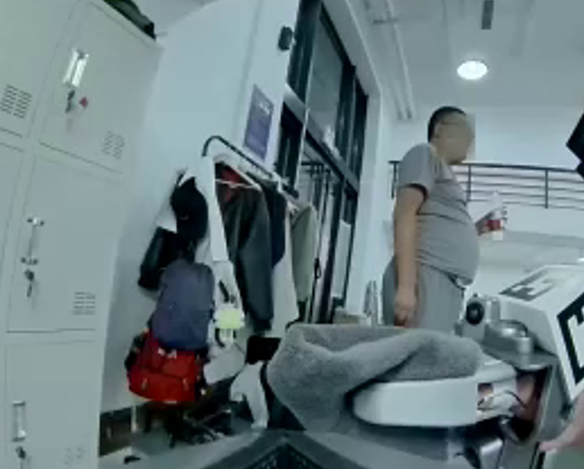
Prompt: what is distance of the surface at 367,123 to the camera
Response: 5992 mm, roughly.

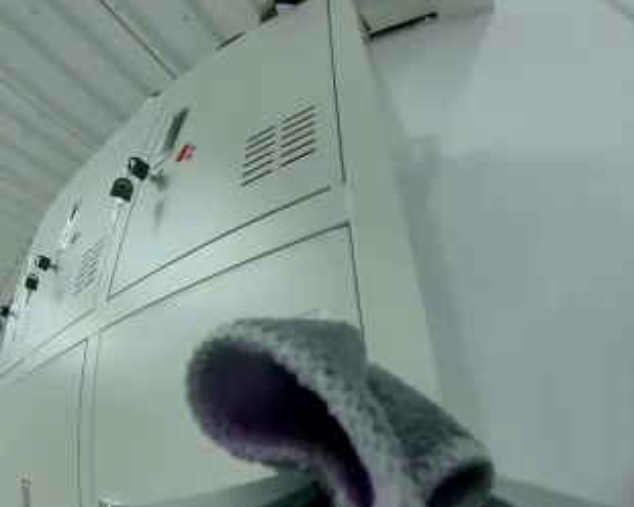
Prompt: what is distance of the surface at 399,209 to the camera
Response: 159 mm, roughly.

